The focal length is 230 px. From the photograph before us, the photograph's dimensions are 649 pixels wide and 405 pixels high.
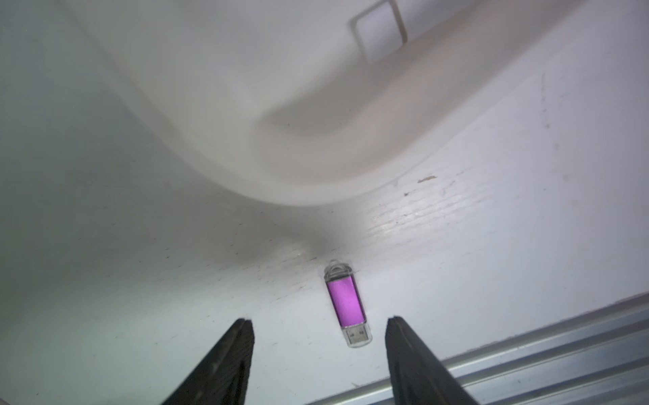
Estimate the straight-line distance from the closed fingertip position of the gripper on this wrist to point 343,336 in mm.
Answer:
66

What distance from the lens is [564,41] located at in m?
0.111

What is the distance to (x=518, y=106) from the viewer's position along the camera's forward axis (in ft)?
0.385

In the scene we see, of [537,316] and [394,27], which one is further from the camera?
[537,316]

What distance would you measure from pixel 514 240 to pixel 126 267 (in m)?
0.234

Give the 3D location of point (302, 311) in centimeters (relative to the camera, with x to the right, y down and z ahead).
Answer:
(-1.2, 6.7, 14.6)

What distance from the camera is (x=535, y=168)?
12.5 cm

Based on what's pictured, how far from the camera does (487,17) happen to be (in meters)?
0.108

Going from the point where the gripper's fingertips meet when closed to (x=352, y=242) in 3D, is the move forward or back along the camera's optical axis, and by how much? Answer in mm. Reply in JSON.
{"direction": "forward", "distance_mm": 40}

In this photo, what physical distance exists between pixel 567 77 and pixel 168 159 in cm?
21.1

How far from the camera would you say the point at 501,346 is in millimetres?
152

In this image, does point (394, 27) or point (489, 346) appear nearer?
point (394, 27)

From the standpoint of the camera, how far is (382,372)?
15.7 cm

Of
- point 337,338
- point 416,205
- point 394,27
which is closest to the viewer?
point 394,27

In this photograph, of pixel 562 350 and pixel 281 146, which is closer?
pixel 281 146

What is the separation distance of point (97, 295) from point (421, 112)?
0.218 m

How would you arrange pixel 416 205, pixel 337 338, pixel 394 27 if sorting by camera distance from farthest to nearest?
1. pixel 337 338
2. pixel 416 205
3. pixel 394 27

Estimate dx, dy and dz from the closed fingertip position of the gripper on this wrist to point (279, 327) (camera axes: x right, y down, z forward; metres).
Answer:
(-0.028, 0.028, 0.053)

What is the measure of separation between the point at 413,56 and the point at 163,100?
0.421 feet

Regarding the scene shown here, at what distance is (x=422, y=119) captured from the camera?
11.9cm

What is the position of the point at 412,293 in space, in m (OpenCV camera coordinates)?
(0.057, 0.055, 0.143)

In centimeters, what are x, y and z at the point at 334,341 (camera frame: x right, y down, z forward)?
(0.9, 8.8, 15.1)

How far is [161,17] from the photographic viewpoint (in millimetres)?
109

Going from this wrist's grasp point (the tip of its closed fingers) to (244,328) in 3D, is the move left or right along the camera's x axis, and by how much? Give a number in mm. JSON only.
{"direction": "left", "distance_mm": 30}

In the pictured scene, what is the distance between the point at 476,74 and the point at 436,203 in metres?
0.064

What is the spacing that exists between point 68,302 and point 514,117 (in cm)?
28.2

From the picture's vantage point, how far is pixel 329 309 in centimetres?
14.6
